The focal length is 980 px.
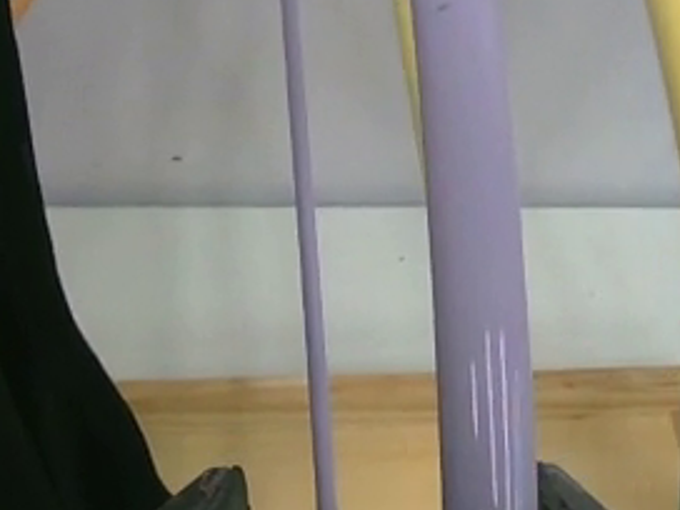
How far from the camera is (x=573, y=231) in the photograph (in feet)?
2.434

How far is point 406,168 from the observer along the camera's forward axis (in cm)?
70.8

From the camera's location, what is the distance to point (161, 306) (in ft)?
2.136

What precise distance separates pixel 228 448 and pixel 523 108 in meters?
0.298

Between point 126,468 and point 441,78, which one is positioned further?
point 126,468

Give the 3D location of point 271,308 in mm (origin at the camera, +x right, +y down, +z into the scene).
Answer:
(-46, 37, 663)

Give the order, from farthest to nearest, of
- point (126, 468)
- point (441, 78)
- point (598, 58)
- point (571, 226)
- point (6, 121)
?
point (571, 226) > point (598, 58) > point (126, 468) > point (6, 121) > point (441, 78)

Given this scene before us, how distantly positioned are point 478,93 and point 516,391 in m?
0.037

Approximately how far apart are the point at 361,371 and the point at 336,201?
0.141m

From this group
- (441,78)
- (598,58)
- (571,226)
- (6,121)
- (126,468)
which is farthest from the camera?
(571,226)

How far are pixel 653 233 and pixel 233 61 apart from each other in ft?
1.169

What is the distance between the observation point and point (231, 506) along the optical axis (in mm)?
127

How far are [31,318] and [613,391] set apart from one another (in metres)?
0.455

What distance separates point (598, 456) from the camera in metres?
0.637

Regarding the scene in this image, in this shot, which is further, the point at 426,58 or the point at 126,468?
the point at 126,468

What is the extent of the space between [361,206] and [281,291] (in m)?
0.096

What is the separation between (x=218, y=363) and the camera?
25.04 inches

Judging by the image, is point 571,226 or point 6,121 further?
point 571,226

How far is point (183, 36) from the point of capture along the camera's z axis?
0.576 metres

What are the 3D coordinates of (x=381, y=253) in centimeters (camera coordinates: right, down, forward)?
(3.0, 0.0, 70.3)

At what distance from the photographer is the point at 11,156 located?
0.226 m

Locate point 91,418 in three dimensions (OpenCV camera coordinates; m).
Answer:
(-0.077, 0.051, 0.303)

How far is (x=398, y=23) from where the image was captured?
0.573 metres
